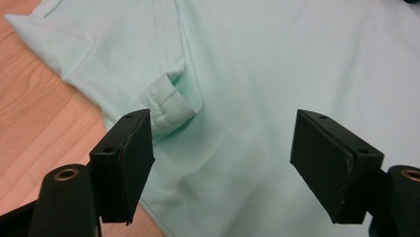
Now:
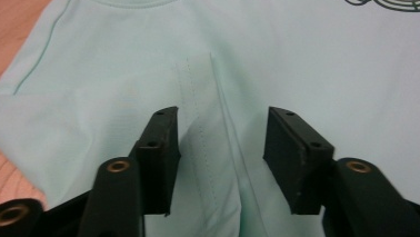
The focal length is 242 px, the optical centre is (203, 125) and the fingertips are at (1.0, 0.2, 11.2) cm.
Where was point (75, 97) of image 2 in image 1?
[83, 22]
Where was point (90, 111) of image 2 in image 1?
[94, 31]
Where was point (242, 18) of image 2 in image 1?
out of view
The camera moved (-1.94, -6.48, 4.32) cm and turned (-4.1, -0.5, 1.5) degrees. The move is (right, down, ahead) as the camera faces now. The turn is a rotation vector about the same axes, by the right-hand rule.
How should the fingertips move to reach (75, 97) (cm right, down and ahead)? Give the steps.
Match in image 1: (83, 22)
Lens distortion: small
Corrected for the turn = (83, 22) rotated by (4.1, 0.5, -1.5) degrees = (79, 5)
Disparity in y = 5 - 97 = -92 px
Pixels from centre = 5 - 125 = -120 px
Depth = (focal length × move down - pixels from centre × move ahead) / disparity = (242 × (-6.48) - (-120) × 4.32) / (-92) = (-1568.16 - (-518.4)) / (-92) = -1049.76 / (-92) = 11.4 cm
Right of the camera = (x - centre x) × depth / focal length = (75 - 203) × 11.4 / 242 = -6.0 cm
Down from the camera = (y - centre y) × depth / focal length = (97 - 125) × 11.4 / 242 = -1.3 cm
Offset = (right, down, depth) - fingertips = (-6.0, -1.3, 11.4) - (1.0, 0.2, 11.2) = (-7.0, -1.5, 0.2) cm
Is that point where the fingertips would close? no
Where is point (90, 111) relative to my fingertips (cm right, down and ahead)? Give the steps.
Match in image 1: (94, 31)
Lens distortion: small
Corrected for the turn = (94, 31) rotated by (4.1, 0.5, -1.5) degrees = (91, 14)
Disparity in y = 14 - 111 = -97 px
Pixels from centre = 14 - 125 = -111 px
Depth = (focal length × move down - pixels from centre × move ahead) / disparity = (242 × (-6.48) - (-111) × 4.32) / (-97) = (-1568.16 - (-479.52)) / (-97) = -1088.64 / (-97) = 11.2 cm
Right of the camera = (x - centre x) × depth / focal length = (90 - 203) × 11.2 / 242 = -5.2 cm
Down from the camera = (y - centre y) × depth / focal length = (111 - 125) × 11.2 / 242 = -0.6 cm
Offset = (right, down, depth) - fingertips = (-5.2, -0.6, 11.2) - (1.0, 0.2, 11.2) = (-6.2, -0.8, 0.0) cm
Is that point where the fingertips would close? no
